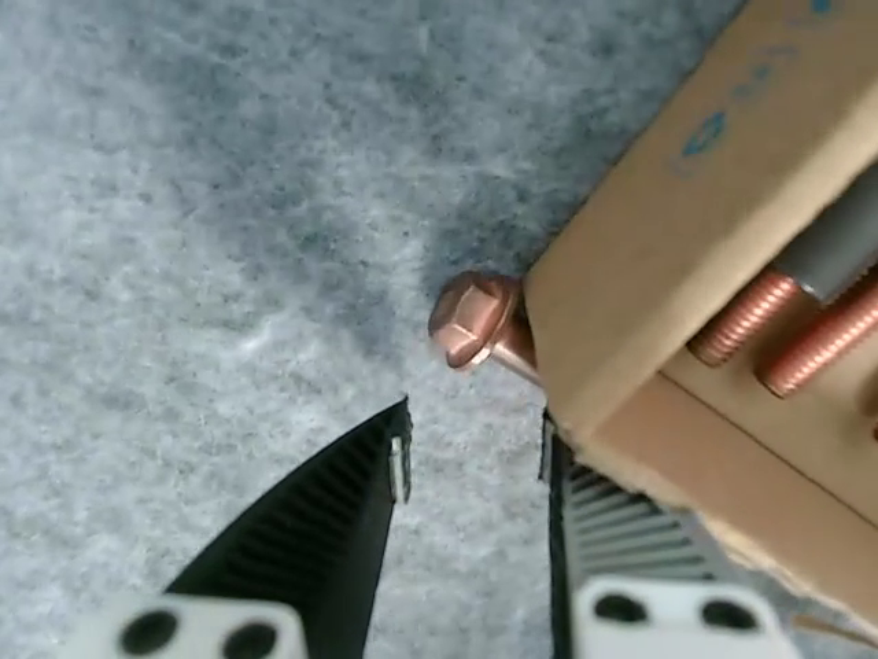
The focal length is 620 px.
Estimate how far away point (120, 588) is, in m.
0.16
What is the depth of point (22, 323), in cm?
12.7
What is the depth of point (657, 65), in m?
0.10
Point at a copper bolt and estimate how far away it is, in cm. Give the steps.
Pixel: (773, 288)
Opposite edges: (699, 357), (788, 276)
Apparent size = sqrt((788 - 699)^2 + (357 - 276)^2) = 120 px
Real size: about 2.2 cm
Distance = focal length * real size / apparent size = 620 * 2.2 / 120 = 11.4 cm
